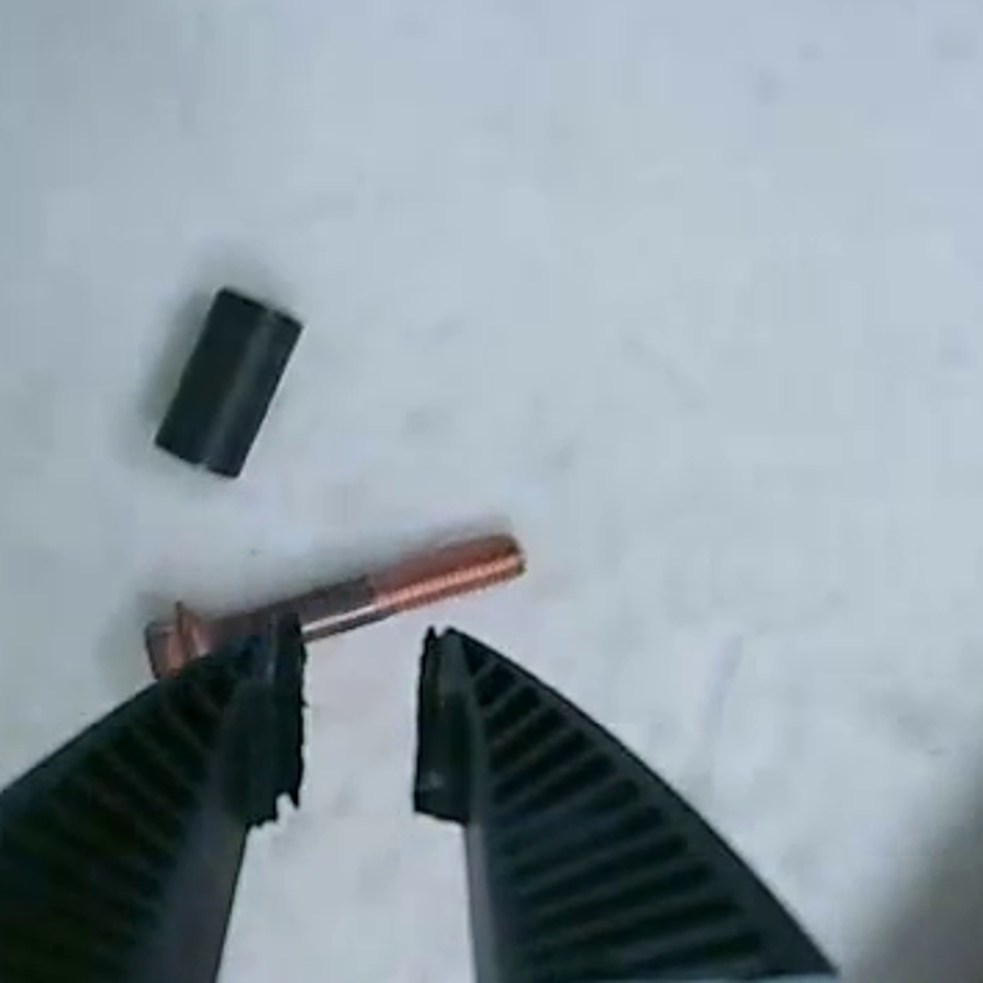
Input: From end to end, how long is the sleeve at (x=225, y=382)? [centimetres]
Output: Approx. 3.3 centimetres
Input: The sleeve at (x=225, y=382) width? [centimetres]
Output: Approx. 1.8 centimetres
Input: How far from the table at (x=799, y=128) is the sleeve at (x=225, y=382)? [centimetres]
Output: Approx. 12.5 centimetres
